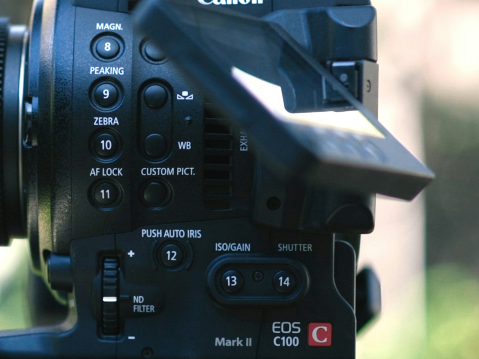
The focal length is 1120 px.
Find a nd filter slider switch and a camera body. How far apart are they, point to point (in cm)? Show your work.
Nd filter slider switch: pixel (109, 296), depth ≈ 34.7 cm
Camera body: pixel (180, 157), depth ≈ 34.3 cm
Gap across the image ≈ 4.8 cm
Depth gap = 34.7 - 34.3 = 0.4 cm
Straight-line distance = √(gap across the image² + depth gap²) = √(4.8² + 0.4²) = 4.8 cm
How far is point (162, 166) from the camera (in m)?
0.343
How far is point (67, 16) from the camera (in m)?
0.354
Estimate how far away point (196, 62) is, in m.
0.282
